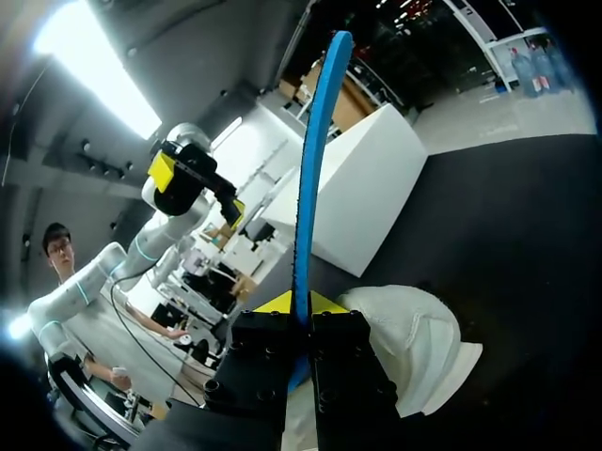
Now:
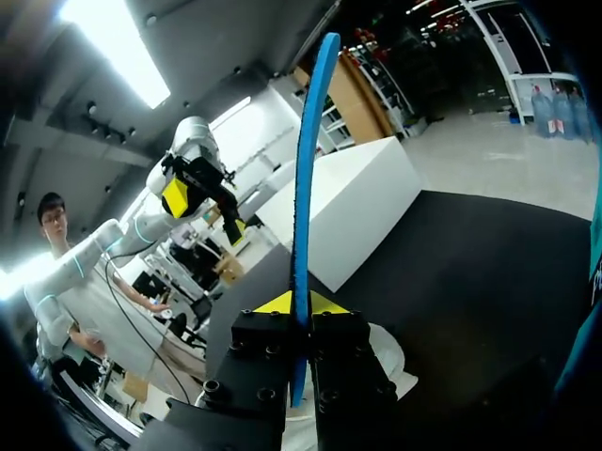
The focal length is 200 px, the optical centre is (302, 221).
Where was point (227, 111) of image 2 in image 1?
[220, 134]
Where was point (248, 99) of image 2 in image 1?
[239, 119]
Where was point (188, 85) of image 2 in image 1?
[178, 113]
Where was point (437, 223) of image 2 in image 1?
[454, 179]
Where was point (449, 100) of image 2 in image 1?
[434, 85]
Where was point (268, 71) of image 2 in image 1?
[254, 89]
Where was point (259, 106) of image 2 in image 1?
[251, 125]
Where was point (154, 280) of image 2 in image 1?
[171, 310]
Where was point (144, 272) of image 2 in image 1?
[160, 304]
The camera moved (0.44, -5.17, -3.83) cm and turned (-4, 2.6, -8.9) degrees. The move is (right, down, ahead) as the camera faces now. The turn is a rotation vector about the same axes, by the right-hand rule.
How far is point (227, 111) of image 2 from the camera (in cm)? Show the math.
Same point in image 1: (220, 134)
Lens distortion: too large to triangulate
Depth by eye ~ 390.3 cm
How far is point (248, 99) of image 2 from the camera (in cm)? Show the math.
Same point in image 1: (239, 119)
Lens distortion: too large to triangulate
Depth by eye ~ 397.9 cm
